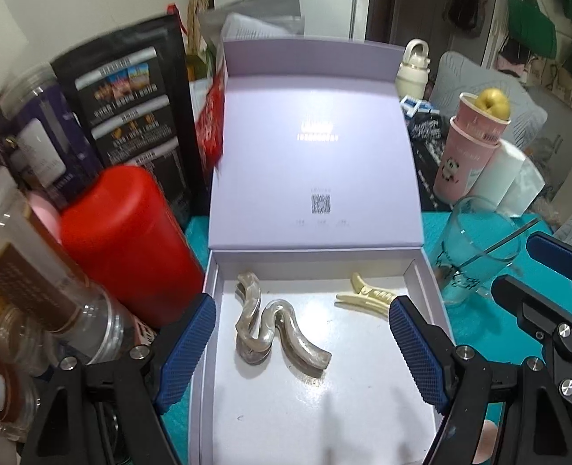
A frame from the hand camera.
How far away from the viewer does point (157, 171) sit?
approximately 26.4 centimetres
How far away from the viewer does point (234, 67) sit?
approximately 29.0 centimetres
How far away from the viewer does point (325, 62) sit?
approximately 28.6 centimetres
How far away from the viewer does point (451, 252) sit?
approximately 22.9 centimetres
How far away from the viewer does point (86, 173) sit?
approximately 17.5 centimetres
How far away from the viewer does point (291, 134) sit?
approximately 28.3 centimetres
